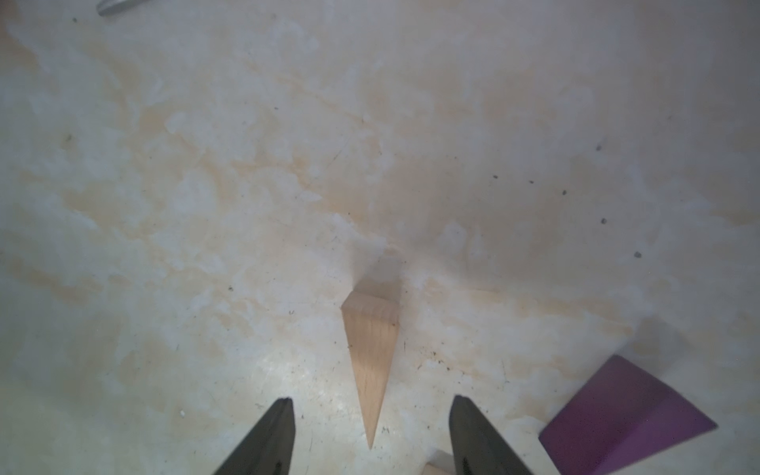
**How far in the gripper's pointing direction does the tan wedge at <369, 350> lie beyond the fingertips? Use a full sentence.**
Measured along the approach axis, the fingertips are short of the tan wedge at <369, 350> by 28 mm.

